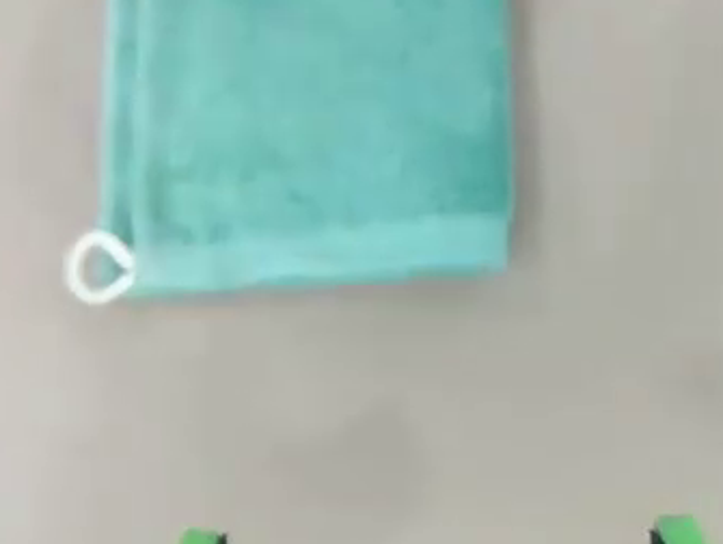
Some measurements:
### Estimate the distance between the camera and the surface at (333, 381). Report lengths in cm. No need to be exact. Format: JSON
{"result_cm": 32}

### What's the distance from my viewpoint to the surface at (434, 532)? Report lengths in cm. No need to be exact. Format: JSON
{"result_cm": 31}

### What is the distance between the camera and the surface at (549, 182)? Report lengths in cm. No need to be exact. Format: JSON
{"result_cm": 31}

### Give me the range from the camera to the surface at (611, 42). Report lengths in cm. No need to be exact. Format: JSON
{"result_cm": 30}

